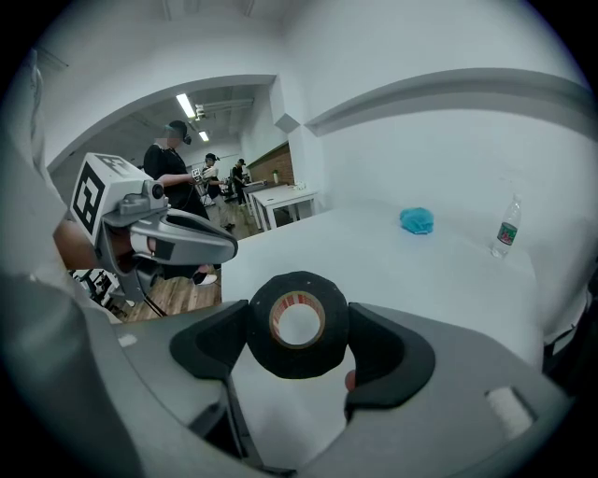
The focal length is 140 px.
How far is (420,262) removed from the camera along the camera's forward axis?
351 mm

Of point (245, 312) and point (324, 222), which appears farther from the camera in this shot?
point (324, 222)

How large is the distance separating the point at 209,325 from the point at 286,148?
2.97 meters

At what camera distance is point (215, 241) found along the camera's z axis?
12.6cm

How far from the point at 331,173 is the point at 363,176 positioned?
486 mm

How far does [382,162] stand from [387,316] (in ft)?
3.90

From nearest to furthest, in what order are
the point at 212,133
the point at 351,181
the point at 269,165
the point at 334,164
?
the point at 351,181, the point at 334,164, the point at 269,165, the point at 212,133

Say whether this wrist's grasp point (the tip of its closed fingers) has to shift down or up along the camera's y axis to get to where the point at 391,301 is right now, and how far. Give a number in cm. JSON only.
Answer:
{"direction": "down", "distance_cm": 9.7}

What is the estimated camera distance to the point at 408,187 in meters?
0.79

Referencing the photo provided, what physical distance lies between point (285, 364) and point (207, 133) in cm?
729.8

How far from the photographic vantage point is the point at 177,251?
0.10 metres

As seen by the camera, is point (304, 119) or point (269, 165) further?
point (269, 165)

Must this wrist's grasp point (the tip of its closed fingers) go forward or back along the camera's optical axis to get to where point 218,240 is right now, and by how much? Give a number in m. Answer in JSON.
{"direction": "forward", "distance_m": 0.023}

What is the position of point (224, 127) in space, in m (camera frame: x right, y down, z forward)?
(-3.194, -4.662, 4.758)

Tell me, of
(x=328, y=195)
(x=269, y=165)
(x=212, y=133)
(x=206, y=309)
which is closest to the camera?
(x=206, y=309)

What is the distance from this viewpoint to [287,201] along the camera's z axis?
4.538 ft

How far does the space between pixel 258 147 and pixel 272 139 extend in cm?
120.6

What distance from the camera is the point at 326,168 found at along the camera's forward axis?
1.56 metres

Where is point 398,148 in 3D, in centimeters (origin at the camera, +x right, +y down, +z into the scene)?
(67.7, -59.3, 75.3)

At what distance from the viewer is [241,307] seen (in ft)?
0.28

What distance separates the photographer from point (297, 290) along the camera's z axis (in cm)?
10.3

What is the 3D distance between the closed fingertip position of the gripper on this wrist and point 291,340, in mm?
202

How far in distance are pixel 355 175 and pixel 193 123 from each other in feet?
16.77

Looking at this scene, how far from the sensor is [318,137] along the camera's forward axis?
1479mm

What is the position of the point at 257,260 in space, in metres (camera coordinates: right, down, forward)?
(-0.154, 0.090, 0.504)

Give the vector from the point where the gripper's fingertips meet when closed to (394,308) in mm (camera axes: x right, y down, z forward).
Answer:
(217, 107, 148)

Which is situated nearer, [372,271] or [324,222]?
[372,271]
